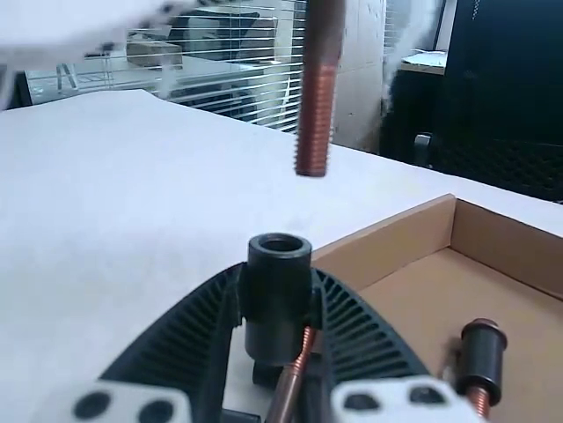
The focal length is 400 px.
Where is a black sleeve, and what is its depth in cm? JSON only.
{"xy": [278, 256], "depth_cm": 11.8}
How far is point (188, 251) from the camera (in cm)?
27.5
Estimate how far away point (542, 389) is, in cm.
18.5
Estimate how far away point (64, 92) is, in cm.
66.4
